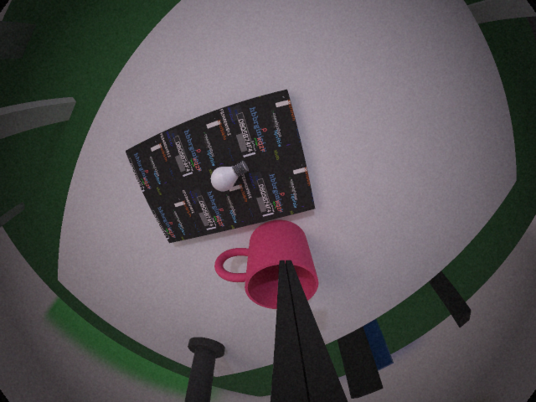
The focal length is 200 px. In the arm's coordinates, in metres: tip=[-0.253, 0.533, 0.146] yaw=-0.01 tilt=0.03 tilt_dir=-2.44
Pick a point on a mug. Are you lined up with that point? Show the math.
Mug: at (267, 253)
Where the gripper would land: (274, 181)
Error right in the picture ~ -0.006 m
Error up in the picture ~ -0.055 m
Picture right, in the arm's axes = (cos(yaw), sin(yaw)) = (cos(-0.01), sin(-0.01)) = (1.000, -0.010)
Picture up, in the arm's axes = (-sin(yaw), cos(yaw)) = (0.010, 1.000)
Move = error right * picture right + error up * picture up = -0.006 * (1.000, -0.010) + (-0.055) * (0.010, 1.000) = (-0.007, -0.055) m
Goal = tip + move = (-0.253, 0.533) + (-0.007, -0.055) = (-0.260, 0.478) m
Distance to move = sqrt((-0.007)**2 + (-0.055)**2) = 0.055 m
Lined up (within 0.02 m)? 0.055 >= 0.02, so no
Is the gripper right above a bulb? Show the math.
Bulb: at (227, 176)
Where the gripper would land: (274, 181)
Error right in the picture ~ -0.045 m
Error up in the picture ~ 0.014 m
Picture right, in the arm's axes = (cos(yaw), sin(yaw)) = (cos(-0.01), sin(-0.01)) = (1.000, -0.010)
Picture up, in the arm's axes = (-sin(yaw), cos(yaw)) = (0.010, 1.000)
Move = error right * picture right + error up * picture up = -0.045 * (1.000, -0.010) + 0.014 * (0.010, 1.000) = (-0.045, 0.014) m
Goal = tip + move = (-0.253, 0.533) + (-0.045, 0.014) = (-0.298, 0.547) m
Distance to move = sqrt((-0.045)**2 + 0.014**2) = 0.047 m
Lined up (within 0.02 m)? 0.047 >= 0.02, so no
